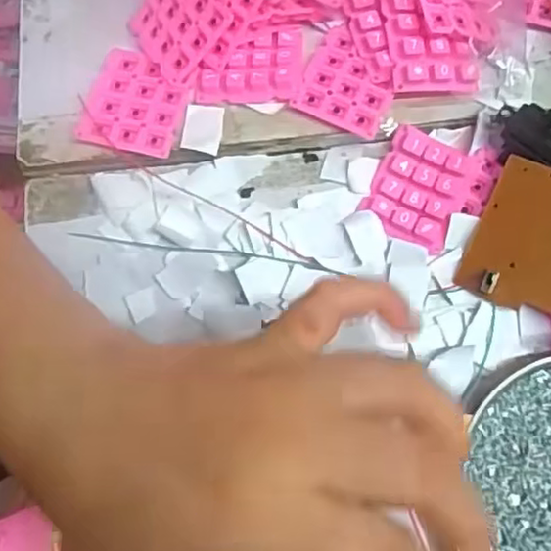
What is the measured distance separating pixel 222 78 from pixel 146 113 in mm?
46

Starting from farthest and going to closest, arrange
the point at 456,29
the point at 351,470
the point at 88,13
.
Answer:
the point at 88,13, the point at 456,29, the point at 351,470

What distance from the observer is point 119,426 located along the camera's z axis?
204 millimetres

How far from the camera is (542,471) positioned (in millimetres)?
320

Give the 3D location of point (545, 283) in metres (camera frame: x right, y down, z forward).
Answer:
(0.136, 0.003, 0.328)

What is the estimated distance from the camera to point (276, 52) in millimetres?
363

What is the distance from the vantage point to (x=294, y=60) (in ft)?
1.183

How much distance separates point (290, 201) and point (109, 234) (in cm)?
9.9

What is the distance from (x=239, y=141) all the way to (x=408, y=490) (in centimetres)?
21.9

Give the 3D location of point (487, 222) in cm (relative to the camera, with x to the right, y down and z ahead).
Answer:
(11.2, -2.9, 34.2)

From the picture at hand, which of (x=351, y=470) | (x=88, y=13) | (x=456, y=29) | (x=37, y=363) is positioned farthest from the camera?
(x=88, y=13)

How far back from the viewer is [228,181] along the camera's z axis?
1.193ft

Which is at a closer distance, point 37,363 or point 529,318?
point 37,363

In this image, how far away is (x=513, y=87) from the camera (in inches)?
14.16

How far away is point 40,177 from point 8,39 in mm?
676

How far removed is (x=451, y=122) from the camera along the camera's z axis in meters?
0.362

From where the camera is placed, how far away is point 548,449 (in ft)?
1.055

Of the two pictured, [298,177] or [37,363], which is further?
[298,177]

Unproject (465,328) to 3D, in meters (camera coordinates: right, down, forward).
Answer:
(0.097, 0.026, 0.338)

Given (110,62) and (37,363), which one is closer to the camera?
(37,363)

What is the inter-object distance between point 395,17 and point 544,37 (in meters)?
0.098

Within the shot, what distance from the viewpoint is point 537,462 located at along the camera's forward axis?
32.0cm

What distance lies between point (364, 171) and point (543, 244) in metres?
0.102
